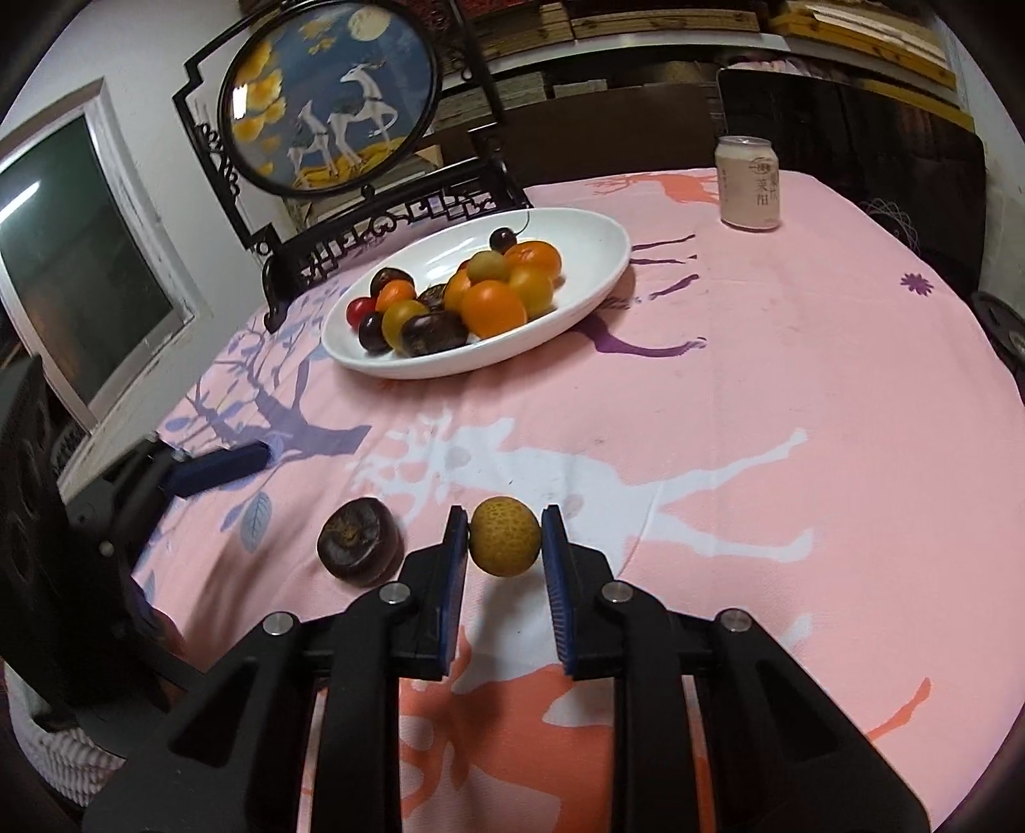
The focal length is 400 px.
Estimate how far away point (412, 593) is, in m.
0.08
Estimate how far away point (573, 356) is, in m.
0.23
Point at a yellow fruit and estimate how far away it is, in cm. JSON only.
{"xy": [505, 536], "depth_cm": 11.2}
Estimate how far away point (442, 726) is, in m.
0.11
